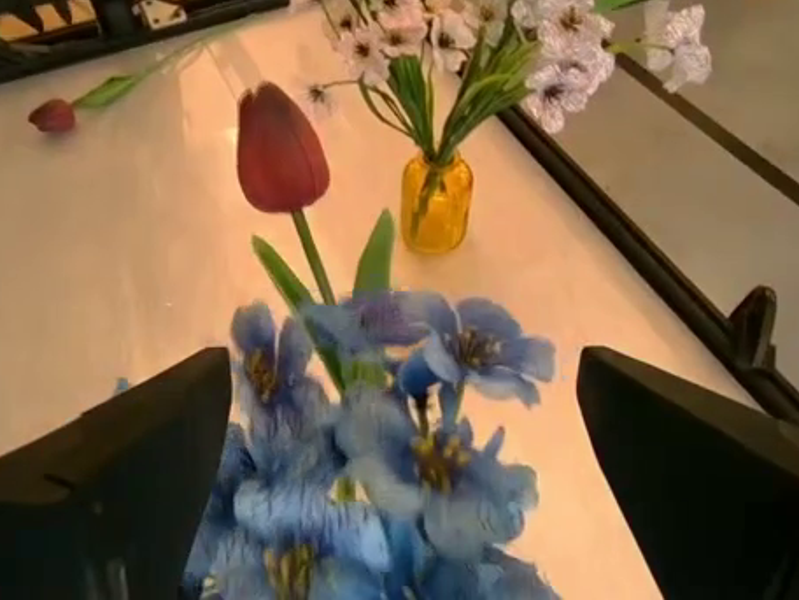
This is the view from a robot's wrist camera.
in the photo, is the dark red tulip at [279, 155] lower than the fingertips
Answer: No.
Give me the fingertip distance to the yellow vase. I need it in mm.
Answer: 414 millimeters.
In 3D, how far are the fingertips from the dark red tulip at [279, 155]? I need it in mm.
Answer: 123 millimeters.
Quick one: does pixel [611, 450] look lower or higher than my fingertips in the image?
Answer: Lower.
